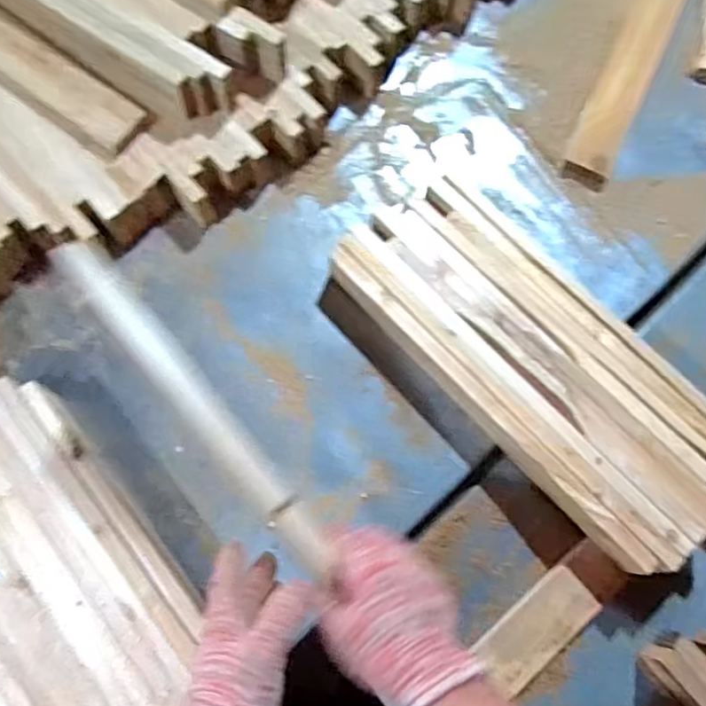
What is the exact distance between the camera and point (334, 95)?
2.671 ft

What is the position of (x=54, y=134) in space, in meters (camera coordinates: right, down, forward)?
(-0.355, -0.258, 0.734)

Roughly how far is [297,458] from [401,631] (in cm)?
27.8

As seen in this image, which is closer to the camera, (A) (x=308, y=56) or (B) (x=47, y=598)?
(B) (x=47, y=598)

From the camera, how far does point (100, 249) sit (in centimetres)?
72.6

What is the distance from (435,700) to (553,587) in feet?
0.93

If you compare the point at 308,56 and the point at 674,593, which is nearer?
the point at 674,593

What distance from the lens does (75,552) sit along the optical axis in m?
0.58

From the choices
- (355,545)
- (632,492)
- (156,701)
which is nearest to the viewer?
(355,545)

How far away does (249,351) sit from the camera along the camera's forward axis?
72.1cm

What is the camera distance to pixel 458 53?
2.896 ft

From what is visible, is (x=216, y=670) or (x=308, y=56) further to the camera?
(x=308, y=56)

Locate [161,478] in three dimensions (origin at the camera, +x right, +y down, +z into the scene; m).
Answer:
(-0.208, 0.137, 0.642)

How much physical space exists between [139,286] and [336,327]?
243mm

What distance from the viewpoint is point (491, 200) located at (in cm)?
80.1

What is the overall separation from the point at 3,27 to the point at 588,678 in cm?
103.9

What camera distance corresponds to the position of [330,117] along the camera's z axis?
83.5 centimetres

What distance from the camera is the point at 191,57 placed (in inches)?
28.02

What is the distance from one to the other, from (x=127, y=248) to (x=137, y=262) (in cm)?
2.4

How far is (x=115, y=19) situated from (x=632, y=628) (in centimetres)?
91.7

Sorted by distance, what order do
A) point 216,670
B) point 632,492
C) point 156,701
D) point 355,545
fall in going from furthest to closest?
point 632,492 → point 156,701 → point 355,545 → point 216,670

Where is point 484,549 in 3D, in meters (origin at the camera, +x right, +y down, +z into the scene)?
(0.149, 0.223, 0.665)

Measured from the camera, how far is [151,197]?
29.62 inches
